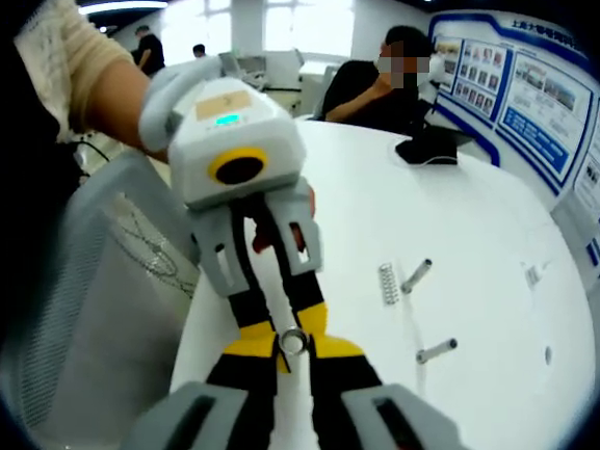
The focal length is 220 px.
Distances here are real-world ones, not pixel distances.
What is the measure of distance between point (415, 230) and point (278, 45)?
448.2 centimetres

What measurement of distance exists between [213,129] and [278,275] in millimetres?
198

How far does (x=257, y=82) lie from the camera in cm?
210.9

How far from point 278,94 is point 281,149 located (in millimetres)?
4467

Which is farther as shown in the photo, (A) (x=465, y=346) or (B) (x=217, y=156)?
(A) (x=465, y=346)

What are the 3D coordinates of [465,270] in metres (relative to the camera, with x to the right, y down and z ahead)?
(0.257, 0.068, 0.263)

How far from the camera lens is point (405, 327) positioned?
0.208m

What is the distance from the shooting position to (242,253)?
0.475 ft

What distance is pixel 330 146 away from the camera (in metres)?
0.489

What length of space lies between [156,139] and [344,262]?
239 millimetres

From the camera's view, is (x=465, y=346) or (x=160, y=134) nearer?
(x=160, y=134)

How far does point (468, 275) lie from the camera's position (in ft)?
0.843

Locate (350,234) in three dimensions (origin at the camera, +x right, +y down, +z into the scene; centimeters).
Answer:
(7.1, 1.3, 30.1)

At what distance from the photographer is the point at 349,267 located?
0.860 feet

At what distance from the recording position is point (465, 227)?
1.088 feet

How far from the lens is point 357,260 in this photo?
27.0cm

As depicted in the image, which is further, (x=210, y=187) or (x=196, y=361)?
(x=196, y=361)

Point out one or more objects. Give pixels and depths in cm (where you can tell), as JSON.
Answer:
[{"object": "small metal spring", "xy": [291, 340]}, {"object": "loose spring", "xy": [387, 283], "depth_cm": 24.2}]
